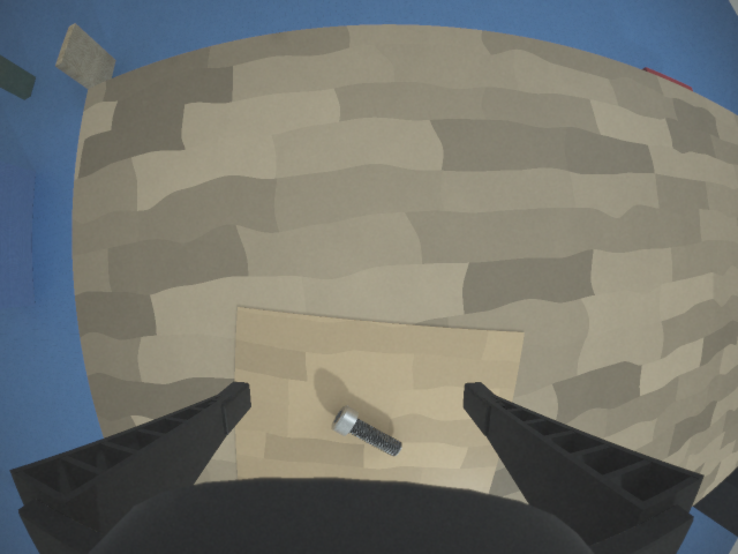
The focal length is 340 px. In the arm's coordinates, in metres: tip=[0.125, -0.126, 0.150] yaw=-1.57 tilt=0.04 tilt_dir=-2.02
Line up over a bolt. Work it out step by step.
Bolt: pixel (364, 432)
Spot straight below the gripper: (353, 334)
Gap right in the picture: about 0.009 m
Gap up in the picture: about -0.082 m
Picture right, in the arm's axes = (cos(yaw), sin(yaw)) = (cos(-1.57), sin(-1.57)) = (0.001, -1.000)
Picture up, in the arm's axes = (-sin(yaw), cos(yaw)) = (1.000, 0.001)
Move = gap right * picture right + gap up * picture up = 0.009 * (0.001, -1.000) + (-0.082) * (1.000, 0.001) = (-0.082, -0.009) m
Goal = tip + move = (0.125, -0.126) + (-0.082, -0.009) = (0.043, -0.135) m
Distance to move = sqrt((-0.082)^2 + (-0.009)^2) = 0.082 m
Lined up to begin with (within 0.02 m)? 0.082 >= 0.02, so no
